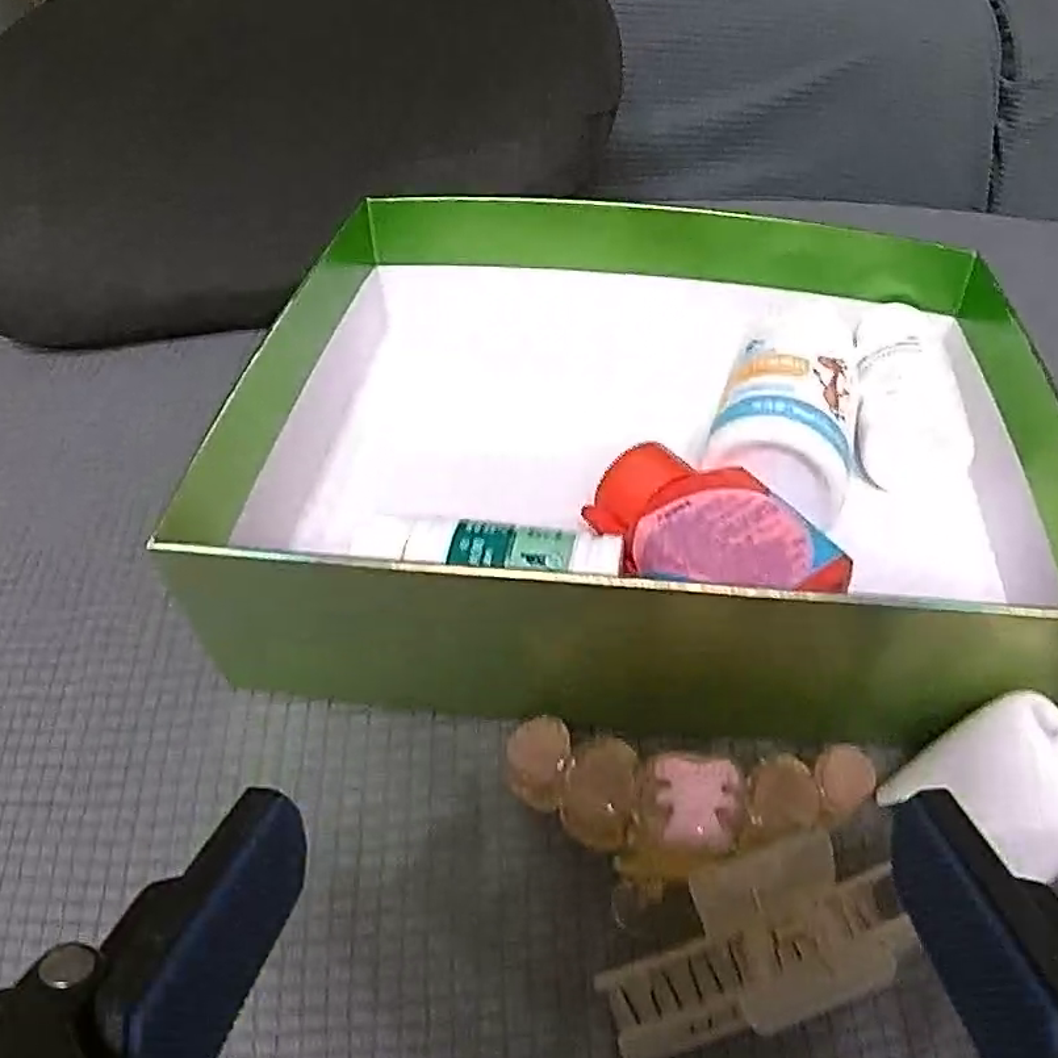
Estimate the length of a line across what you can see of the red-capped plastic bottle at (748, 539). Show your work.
True size ≈ 8.6 cm
Edges: (596, 494), (852, 570)
Size in pixels = √((852 − 596)² + (570 − 494)²) = 267 px
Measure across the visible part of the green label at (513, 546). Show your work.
True size ≈ 3.5 cm
Edges: (451, 542), (571, 550)
Size in pixels = √((571 − 451)² + (550 − 542)²) = 120 px
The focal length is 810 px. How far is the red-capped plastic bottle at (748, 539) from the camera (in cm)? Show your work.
Depth = focal length × true size ÷ size in pixels = 810 × 8.6 ÷ 267 = 26.1 cm
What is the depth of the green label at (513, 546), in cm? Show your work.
Depth = focal length × true size ÷ size in pixels = 810 × 3.5 ÷ 120 = 23.6 cm
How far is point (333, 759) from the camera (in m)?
0.228
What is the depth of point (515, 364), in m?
0.350
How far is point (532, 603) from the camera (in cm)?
19.2
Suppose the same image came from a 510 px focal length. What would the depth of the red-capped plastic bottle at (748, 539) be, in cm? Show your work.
Depth = focal length × true size ÷ size in pixels = 510 × 8.6 ÷ 267 = 16.4 cm
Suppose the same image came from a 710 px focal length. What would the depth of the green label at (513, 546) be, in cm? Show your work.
Depth = focal length × true size ÷ size in pixels = 710 × 3.5 ÷ 120 = 20.7 cm
